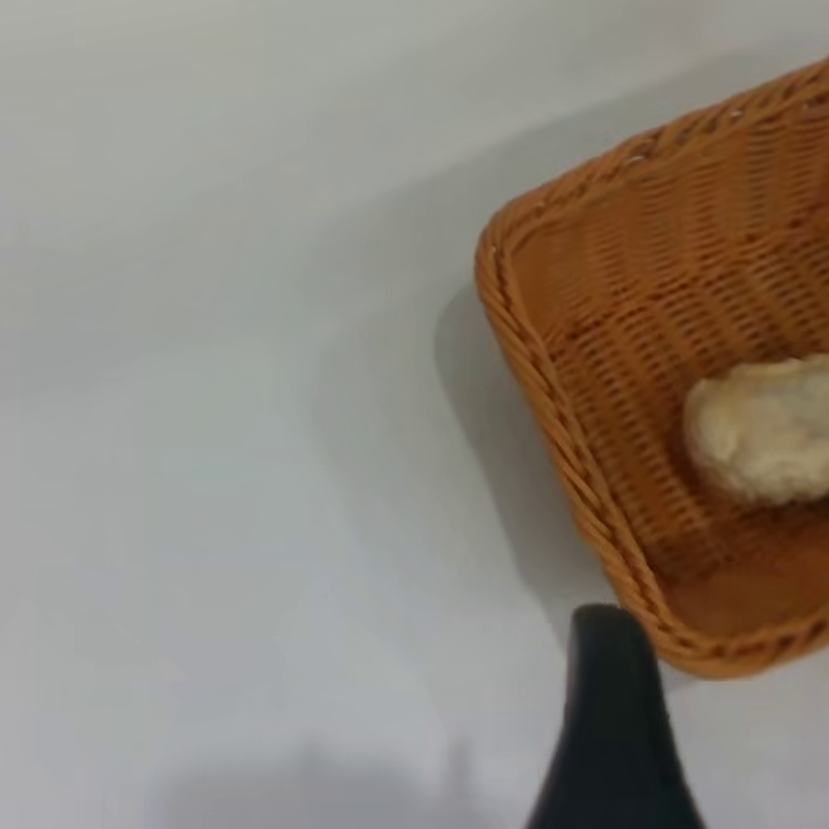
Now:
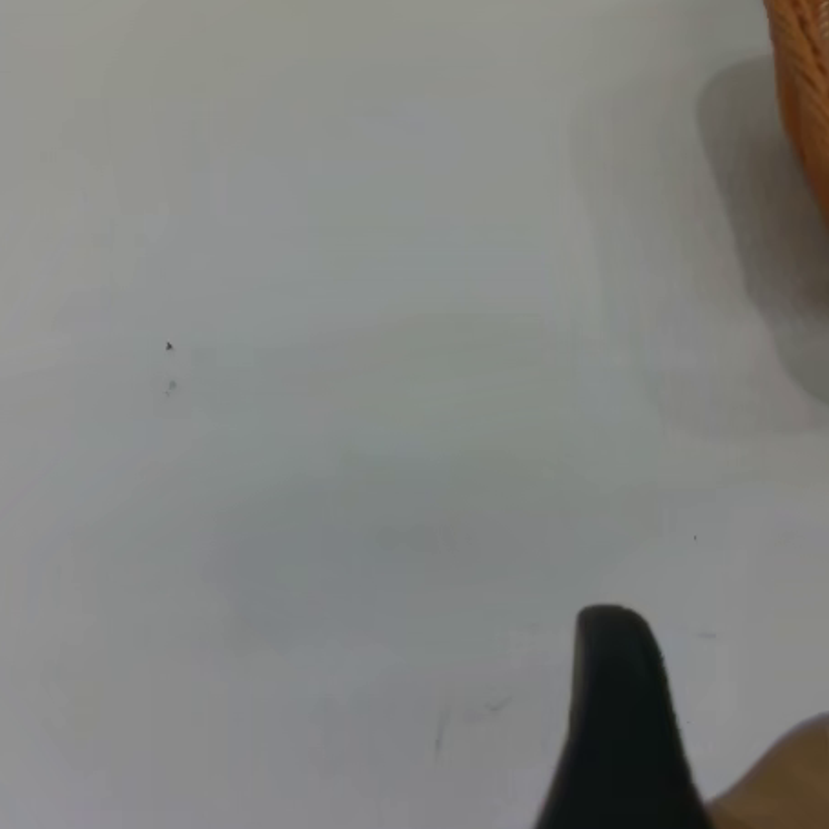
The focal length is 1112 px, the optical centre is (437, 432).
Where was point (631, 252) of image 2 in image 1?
[392, 549]
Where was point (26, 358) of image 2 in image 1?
out of view
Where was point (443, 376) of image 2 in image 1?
[216, 751]
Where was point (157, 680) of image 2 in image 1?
out of view
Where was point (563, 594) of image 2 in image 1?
out of view
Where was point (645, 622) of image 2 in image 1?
out of view
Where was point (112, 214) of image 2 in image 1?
out of view
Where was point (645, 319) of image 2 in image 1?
[420, 632]
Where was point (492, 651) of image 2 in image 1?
out of view
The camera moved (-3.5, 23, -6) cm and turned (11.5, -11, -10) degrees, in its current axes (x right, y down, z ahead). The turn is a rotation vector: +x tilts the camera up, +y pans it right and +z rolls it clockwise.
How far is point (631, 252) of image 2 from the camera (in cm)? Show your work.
Same point in image 1: (392, 549)
Lens distortion: small
Corrected for the turn = (392, 549) rotated by (-11.5, 11, 10) degrees = (568, 793)
Parallax in y = 793 − 252 = 541 px
Pixels from centre = 793 − 432 = 361 px
Depth = (focal length × move down − pixels from centre × move ahead) / parallax = (1112 × 23 − 361 × (-6)) / 541 = (25576 − (-2166)) / 541 = 27742 / 541 = 51.3 cm
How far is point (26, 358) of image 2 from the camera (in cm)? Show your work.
Same point in image 1: out of view, so can't triangulate
Depth by eye ≈ 50.0 cm
